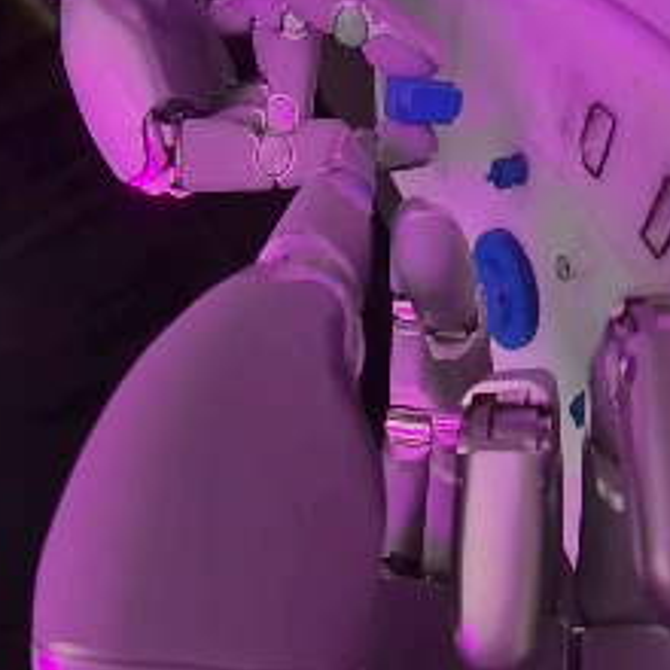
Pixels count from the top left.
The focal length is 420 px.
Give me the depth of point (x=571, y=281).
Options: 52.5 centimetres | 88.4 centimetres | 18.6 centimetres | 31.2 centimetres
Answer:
18.6 centimetres
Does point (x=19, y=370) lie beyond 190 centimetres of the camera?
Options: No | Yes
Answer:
No
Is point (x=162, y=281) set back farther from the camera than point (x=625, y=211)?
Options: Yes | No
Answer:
Yes
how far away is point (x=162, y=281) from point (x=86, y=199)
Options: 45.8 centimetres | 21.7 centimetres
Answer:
45.8 centimetres
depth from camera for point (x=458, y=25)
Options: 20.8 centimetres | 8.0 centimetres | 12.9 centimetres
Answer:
20.8 centimetres
